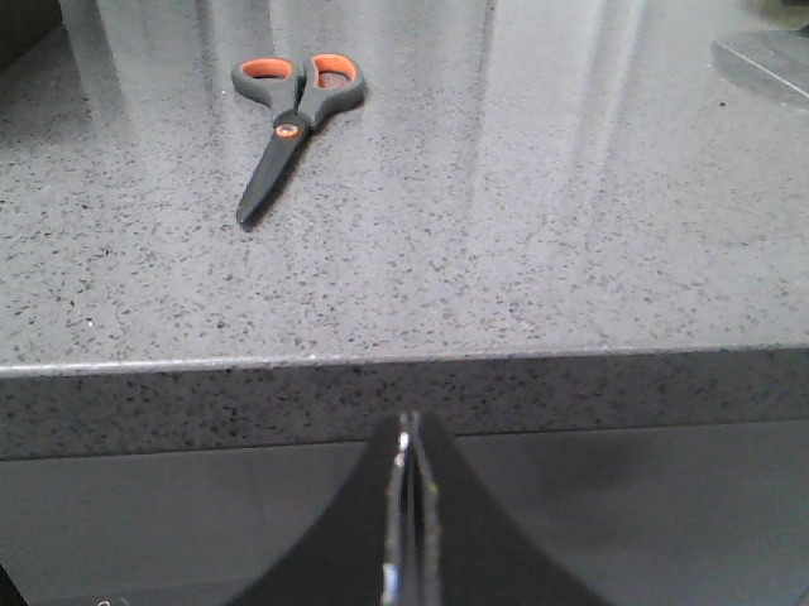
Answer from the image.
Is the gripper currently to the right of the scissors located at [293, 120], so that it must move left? yes
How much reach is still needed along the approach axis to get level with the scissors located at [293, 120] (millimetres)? 233
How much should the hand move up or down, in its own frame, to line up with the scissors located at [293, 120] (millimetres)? up 40
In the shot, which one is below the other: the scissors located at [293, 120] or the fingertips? the fingertips
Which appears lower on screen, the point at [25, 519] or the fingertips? the point at [25, 519]
